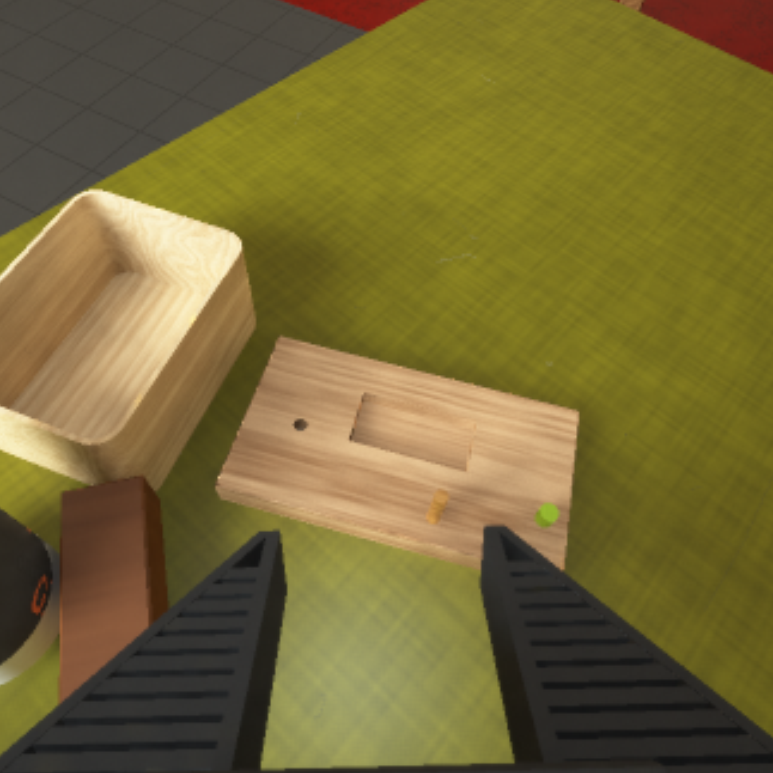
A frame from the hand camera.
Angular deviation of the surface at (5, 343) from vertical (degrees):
0
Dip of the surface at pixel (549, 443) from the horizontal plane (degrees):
0
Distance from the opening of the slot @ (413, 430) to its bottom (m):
0.007
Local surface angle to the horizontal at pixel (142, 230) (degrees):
90
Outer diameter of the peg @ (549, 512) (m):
0.006
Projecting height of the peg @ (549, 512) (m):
0.006
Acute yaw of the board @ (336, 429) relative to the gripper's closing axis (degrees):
16
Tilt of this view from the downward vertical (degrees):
31
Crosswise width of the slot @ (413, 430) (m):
0.020
